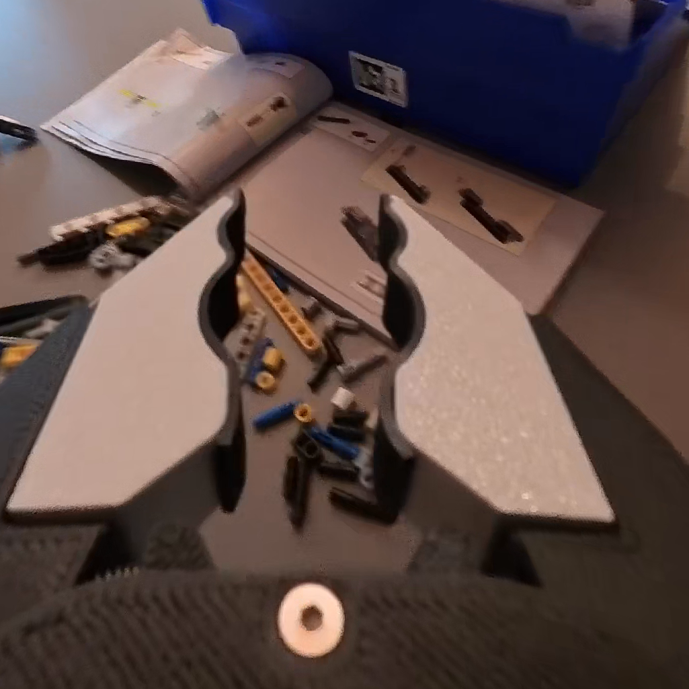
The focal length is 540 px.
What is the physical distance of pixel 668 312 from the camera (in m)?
0.26

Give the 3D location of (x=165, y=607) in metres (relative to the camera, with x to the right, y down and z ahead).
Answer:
(-0.017, 0.023, 0.055)

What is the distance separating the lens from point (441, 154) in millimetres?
314

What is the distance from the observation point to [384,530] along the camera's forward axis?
0.23 metres

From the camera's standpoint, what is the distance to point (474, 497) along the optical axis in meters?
0.07

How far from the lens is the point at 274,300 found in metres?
0.28

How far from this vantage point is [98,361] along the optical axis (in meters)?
0.08

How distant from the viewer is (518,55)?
0.781 feet

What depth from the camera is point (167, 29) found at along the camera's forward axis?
16.39 inches

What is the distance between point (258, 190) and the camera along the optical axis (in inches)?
12.10
